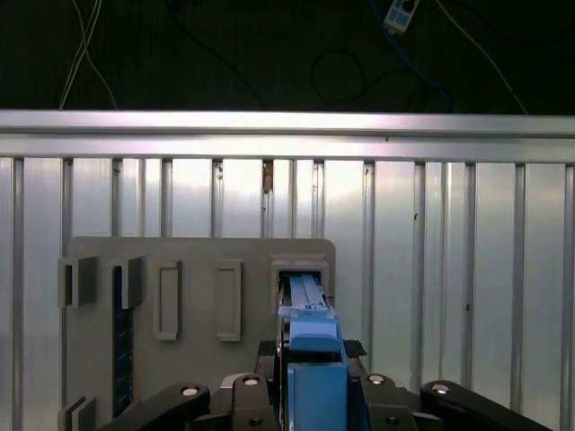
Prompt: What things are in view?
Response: A black gripper, a blue part, a grey slotted board, a ribbed metal surface and some cables are in view.

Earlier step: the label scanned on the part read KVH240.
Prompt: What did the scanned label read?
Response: KVH240

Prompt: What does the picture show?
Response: It shows a gripper with a blue part at a slot in a grey board on a ribbed metal table.

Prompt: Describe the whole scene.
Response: A black gripper holds a blue part over a grey plastic board with raised rectangular slots. The board rests on a ribbed silver metal surface. Beyond the metal edge is a dark area with several loose cables.

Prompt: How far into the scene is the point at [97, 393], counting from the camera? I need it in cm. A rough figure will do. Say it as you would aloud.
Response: twenty-seven centimetres

